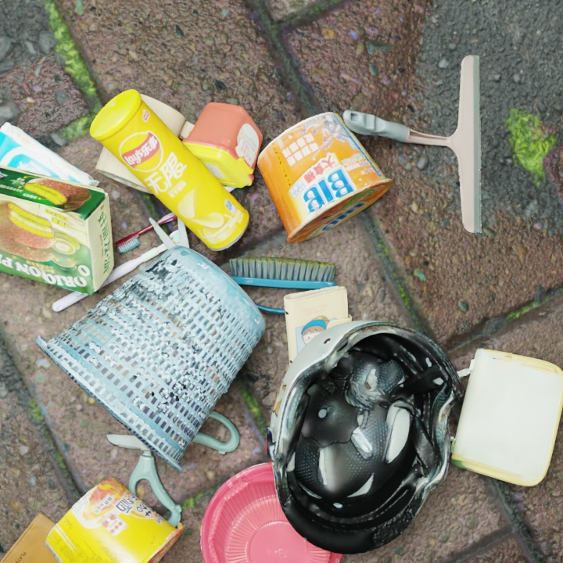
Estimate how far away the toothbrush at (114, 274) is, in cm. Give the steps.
Edge pixels: (56, 312), (186, 230)
Actual size parallel to the image plane ≈ 19.8 cm
Size in the image = √((186 − 56)² + (312 − 230)²) = 154 px
Focal length ≈ 720 px
Distance = focal length × actual size ÷ size in the image = 720 × 19.8 ÷ 154 = 92.6 cm
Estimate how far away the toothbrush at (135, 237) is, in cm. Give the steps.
Edge pixels: (117, 249), (233, 186)
Actual size parallel to the image plane ≈ 17.3 cm
Size in the image = √((233 − 117)² + (249 − 186)²) = 132 px
Distance = focal length × actual size ÷ size in the image = 720 × 17.3 ÷ 132 = 94.4 cm
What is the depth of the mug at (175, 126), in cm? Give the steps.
Edge pixels: (168, 105), (119, 183)
Actual size parallel to the image plane ≈ 11.7 cm
Size in the image = √((168 − 119)² + (183 − 105)²) = 92 px
Distance = focal length × actual size ÷ size in the image = 720 × 11.7 ÷ 92 = 91.6 cm
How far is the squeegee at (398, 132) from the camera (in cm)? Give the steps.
Edge pixels: (469, 54), (469, 232)
Actual size parallel to the image plane ≈ 23.1 cm
Size in the image = 232 − 54 = 178 px
Distance = focal length × actual size ÷ size in the image = 720 × 23.1 ÷ 178 = 93.4 cm
